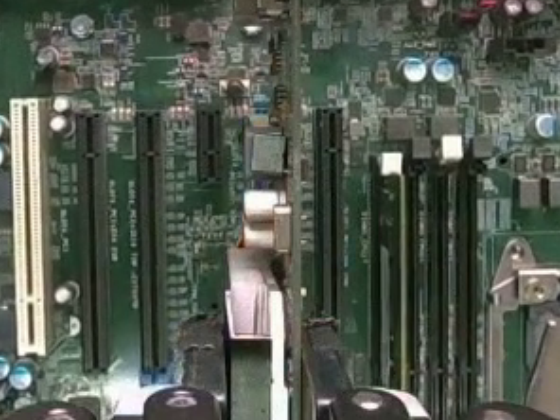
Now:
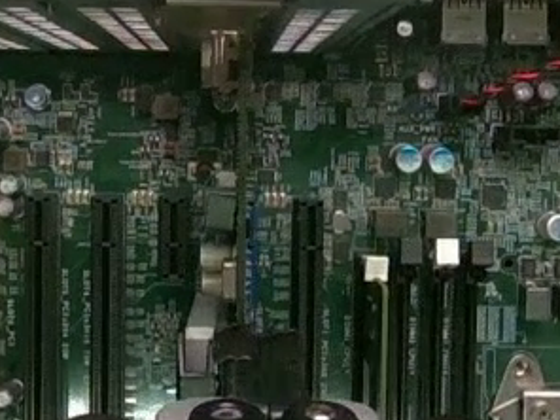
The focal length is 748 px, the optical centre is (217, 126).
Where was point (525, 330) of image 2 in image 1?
[518, 218]
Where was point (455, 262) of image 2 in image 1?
[458, 155]
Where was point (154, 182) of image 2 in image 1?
[189, 99]
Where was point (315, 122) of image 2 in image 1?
[330, 41]
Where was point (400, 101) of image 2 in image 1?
[405, 20]
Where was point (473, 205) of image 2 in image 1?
[471, 110]
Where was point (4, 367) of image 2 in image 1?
[59, 272]
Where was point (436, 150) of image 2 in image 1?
[438, 61]
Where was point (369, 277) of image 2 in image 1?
[386, 171]
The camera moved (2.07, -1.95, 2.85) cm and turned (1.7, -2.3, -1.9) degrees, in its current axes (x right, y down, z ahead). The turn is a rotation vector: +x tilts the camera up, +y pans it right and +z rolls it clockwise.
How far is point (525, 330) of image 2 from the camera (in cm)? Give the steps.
Match in image 1: (518, 218)
Lens distortion: small
With the camera's turn undone = (518, 218) rotated by (-1.7, 2.3, 1.9) degrees = (551, 253)
Disparity in y = 253 - 330 = -77 px
Pixels from centre = 253 - 126 = 127 px
Depth = (focal length × move down - pixels from centre × move ahead) / disparity = (748 × (-1.95) - 127 × 2.85) / (-77) = (-1458.6 - 361.95) / (-77) = -1820.55 / (-77) = 23.6 cm
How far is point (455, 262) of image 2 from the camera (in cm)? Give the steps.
Match in image 1: (458, 155)
Lens distortion: small
With the camera's turn undone = (458, 155) rotated by (-1.7, 2.3, 1.9) degrees = (491, 186)
Disparity in y = 186 - 262 = -76 px
Pixels from centre = 186 - 126 = 60 px
Depth = (focal length × move down - pixels from centre × move ahead) / disparity = (748 × (-1.95) - 60 × 2.85) / (-76) = (-1458.6 - 171) / (-76) = -1629.6 / (-76) = 21.4 cm
